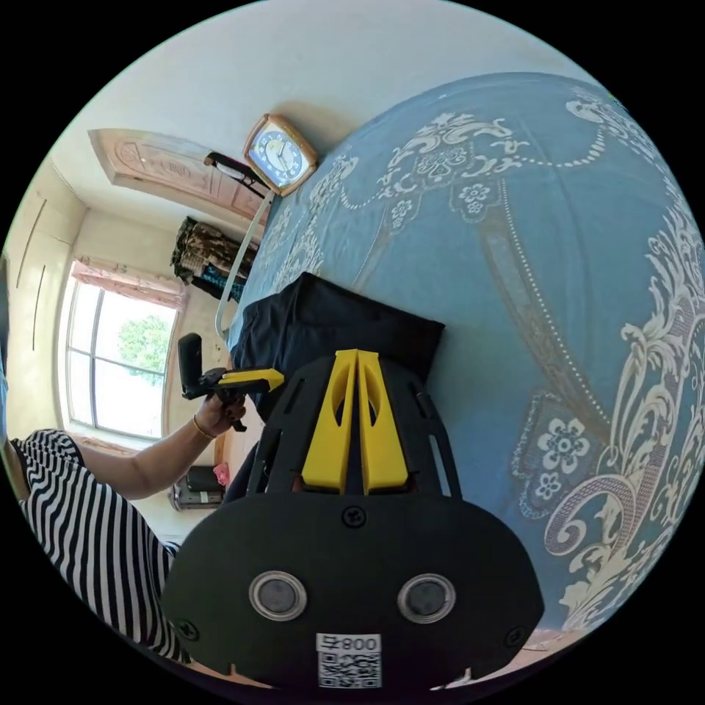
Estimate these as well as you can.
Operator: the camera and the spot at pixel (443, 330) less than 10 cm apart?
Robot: no
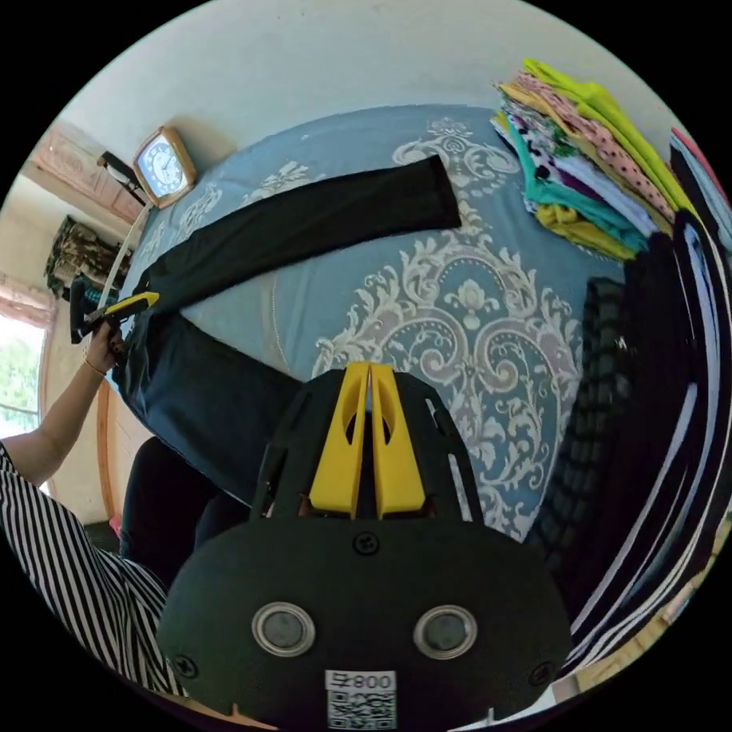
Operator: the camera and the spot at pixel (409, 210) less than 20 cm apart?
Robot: no
